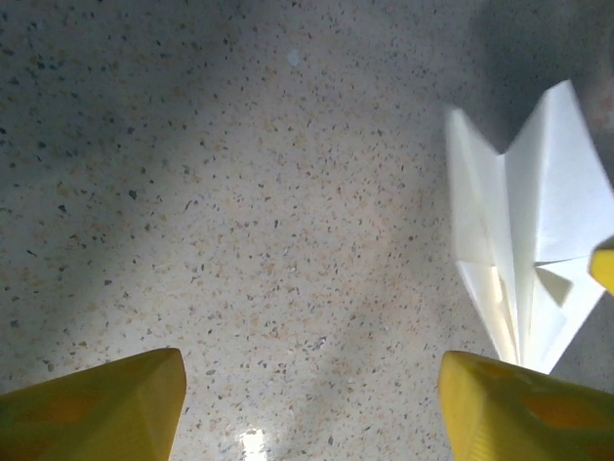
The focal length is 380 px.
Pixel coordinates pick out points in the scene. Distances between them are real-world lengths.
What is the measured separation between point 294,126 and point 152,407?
0.554 feet

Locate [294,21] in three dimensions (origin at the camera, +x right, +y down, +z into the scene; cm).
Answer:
(-0.7, -11.9, 21.6)

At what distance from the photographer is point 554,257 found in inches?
8.94

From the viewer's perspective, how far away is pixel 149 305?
172mm

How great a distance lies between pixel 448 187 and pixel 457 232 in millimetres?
35

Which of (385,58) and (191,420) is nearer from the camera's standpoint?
(191,420)

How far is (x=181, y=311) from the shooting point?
18.0 cm

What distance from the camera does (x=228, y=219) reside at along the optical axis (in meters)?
0.193

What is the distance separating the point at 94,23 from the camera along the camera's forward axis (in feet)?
0.534

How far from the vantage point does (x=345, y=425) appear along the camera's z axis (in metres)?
0.229

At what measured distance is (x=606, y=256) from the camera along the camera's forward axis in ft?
0.648

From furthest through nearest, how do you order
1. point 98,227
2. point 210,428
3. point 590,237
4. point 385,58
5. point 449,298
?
point 449,298
point 385,58
point 590,237
point 210,428
point 98,227

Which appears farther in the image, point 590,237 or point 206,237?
point 590,237

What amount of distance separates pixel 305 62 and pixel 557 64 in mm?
305

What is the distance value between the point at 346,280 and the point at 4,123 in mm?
180

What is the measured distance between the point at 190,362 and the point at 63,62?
14.3 centimetres

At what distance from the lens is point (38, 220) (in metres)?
0.151

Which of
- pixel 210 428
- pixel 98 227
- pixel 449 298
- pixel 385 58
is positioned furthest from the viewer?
pixel 449 298

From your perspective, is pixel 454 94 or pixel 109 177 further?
pixel 454 94

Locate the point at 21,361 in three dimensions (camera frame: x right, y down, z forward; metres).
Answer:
(-0.112, 0.052, 0.147)

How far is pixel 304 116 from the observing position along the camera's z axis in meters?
0.218

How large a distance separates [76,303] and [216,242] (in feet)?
0.214

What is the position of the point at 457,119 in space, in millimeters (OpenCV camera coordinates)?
(115, -85, 291)
